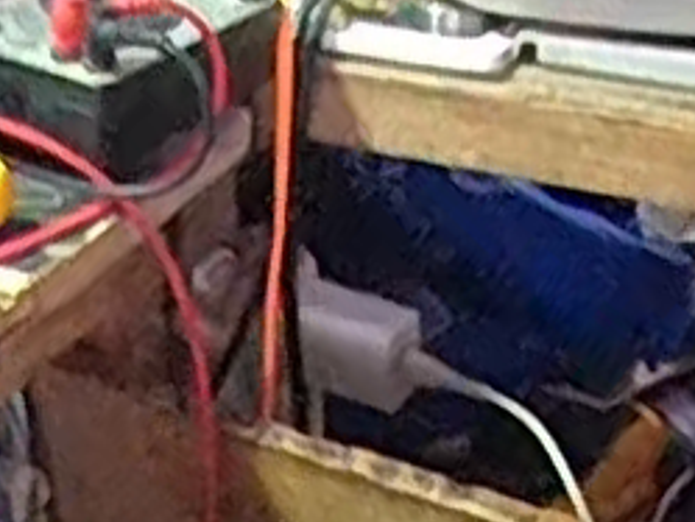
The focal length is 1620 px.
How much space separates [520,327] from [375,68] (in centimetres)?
35.5

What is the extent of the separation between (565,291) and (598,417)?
8.5 cm

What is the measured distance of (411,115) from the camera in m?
0.58

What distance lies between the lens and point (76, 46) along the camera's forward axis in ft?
1.62

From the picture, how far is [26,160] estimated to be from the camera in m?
0.51

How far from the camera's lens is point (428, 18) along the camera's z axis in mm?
593

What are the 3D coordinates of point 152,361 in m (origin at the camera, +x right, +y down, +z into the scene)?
(-0.068, 0.035, 0.563)

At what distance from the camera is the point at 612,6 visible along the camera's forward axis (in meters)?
0.57

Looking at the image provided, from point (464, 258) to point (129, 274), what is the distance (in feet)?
1.20

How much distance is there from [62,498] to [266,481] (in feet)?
0.29

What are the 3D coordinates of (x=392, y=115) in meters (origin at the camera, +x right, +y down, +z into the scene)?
(0.016, -0.053, 0.585)

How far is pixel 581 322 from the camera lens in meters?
0.89

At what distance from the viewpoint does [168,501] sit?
0.57m

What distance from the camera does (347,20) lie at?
59.8 cm

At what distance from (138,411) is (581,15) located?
210 mm

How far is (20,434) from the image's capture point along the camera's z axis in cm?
57.3

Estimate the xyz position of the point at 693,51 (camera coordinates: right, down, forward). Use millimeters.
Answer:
(121, -73, 564)

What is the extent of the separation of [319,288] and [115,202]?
0.17 m
